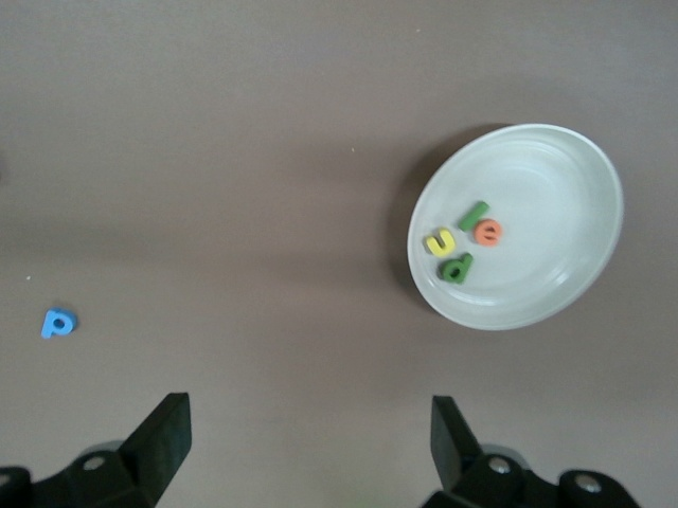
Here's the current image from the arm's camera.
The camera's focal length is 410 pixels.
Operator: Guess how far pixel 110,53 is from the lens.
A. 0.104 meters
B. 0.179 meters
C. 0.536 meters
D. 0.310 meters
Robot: D
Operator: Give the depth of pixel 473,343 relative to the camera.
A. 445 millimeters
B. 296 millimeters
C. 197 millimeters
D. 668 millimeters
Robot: A
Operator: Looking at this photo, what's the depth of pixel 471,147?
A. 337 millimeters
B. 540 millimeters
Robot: A
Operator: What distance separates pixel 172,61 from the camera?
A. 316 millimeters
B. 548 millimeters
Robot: A
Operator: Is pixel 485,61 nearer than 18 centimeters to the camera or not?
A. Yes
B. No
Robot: B
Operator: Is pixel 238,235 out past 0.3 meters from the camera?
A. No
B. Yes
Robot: B
